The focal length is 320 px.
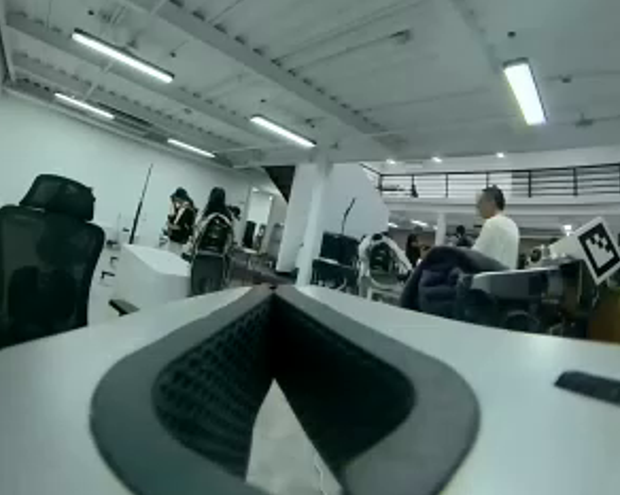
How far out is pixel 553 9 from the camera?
1567 mm

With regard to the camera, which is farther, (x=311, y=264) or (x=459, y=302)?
(x=311, y=264)

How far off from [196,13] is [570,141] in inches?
173.32

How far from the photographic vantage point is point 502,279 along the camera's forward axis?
0.325 metres

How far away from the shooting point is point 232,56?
101.85 inches

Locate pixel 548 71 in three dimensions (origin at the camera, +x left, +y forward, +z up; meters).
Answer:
(-2.233, 2.285, 1.386)

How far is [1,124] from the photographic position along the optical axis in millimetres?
3560

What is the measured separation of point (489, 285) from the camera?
0.330 m

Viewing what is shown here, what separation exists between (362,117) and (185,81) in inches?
100.34

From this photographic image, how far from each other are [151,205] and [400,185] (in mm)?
4101

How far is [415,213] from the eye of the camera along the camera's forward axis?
5079 mm

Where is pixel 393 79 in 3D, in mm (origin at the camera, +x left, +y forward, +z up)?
(-914, 2956, 1663)

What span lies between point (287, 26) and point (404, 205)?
346.9 cm

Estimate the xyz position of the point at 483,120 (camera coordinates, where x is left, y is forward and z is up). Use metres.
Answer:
(-2.185, 3.550, 1.425)

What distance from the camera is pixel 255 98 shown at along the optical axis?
159.77 inches

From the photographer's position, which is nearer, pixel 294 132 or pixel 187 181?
pixel 294 132

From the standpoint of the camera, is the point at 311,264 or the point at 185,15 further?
the point at 311,264

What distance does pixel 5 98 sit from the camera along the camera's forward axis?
11.431 feet

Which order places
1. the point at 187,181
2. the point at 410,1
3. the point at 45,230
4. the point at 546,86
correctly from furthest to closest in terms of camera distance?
the point at 187,181 → the point at 546,86 → the point at 410,1 → the point at 45,230

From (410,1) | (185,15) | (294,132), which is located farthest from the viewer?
(294,132)

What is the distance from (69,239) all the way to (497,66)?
327.4 centimetres

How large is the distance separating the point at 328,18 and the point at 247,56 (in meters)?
0.992

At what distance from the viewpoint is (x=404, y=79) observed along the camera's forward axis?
2.925 meters
